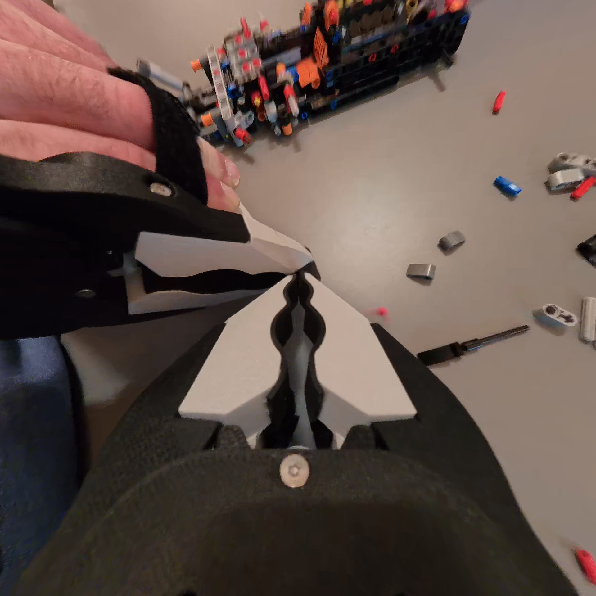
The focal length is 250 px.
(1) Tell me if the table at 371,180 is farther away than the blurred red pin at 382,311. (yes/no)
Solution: Yes.
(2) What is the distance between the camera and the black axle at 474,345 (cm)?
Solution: That's 13.6 cm.
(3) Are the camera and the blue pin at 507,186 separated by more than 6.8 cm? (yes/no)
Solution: Yes.
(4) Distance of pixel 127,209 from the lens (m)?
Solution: I'd say 0.071 m.
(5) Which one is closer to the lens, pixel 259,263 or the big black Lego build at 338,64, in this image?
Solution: Pixel 259,263 is nearer the lens.
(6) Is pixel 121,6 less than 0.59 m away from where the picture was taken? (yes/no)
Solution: Yes.
